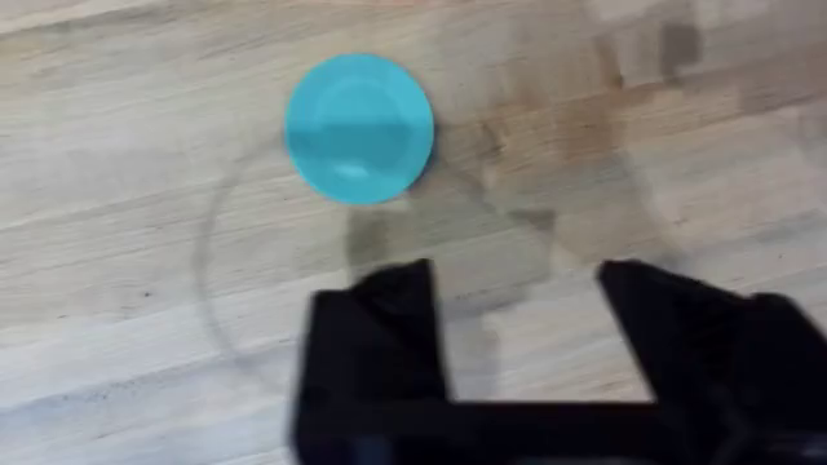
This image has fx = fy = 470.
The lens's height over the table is 15 inches.
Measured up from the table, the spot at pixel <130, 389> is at 0 inches.
